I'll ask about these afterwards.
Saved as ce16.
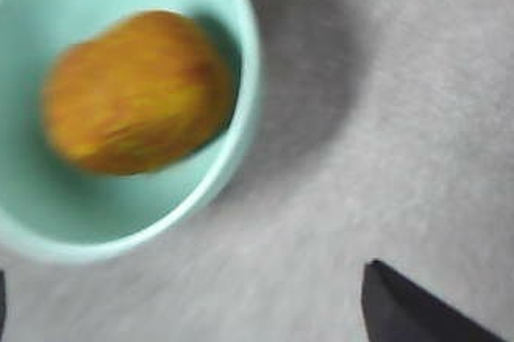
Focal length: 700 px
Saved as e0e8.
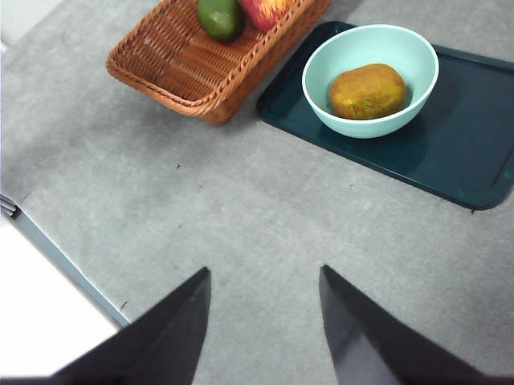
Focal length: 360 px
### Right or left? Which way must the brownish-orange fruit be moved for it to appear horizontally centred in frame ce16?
right

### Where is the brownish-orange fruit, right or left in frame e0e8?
right

